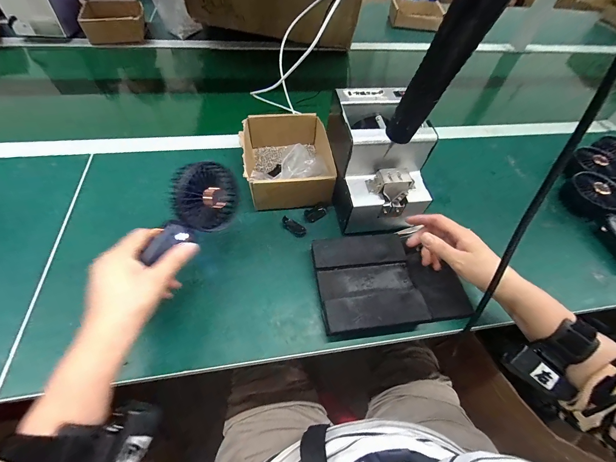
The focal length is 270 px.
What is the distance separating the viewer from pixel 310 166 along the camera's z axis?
0.451 m

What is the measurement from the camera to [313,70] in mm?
903

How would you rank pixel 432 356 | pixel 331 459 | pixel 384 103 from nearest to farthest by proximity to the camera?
pixel 331 459 → pixel 384 103 → pixel 432 356

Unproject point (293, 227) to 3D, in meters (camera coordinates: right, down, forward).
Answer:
(-0.024, -0.005, 0.458)

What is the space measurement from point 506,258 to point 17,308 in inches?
24.30

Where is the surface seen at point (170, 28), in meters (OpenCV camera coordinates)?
(-0.413, -0.610, 0.825)

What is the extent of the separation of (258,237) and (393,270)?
21.6 cm

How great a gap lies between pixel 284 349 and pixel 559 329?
0.326 metres

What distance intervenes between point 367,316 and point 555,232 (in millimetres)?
429

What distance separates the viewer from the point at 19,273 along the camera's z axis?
1.336 feet

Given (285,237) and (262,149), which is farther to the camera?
(262,149)

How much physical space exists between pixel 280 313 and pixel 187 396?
2.964 feet

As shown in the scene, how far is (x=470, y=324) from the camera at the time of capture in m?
0.381

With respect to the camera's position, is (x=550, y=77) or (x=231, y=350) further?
(x=550, y=77)

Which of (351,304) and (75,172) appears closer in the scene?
(351,304)

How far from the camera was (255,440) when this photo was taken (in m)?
0.455

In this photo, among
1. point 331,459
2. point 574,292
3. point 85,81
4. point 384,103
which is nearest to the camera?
point 331,459

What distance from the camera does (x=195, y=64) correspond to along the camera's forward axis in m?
0.903

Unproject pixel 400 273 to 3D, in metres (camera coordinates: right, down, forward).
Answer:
(0.137, 0.064, 0.408)

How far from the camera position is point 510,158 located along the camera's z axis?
0.599 meters

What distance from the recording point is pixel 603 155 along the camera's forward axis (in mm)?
572

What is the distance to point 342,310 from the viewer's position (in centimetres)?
36.5

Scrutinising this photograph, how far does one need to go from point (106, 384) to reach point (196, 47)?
958mm
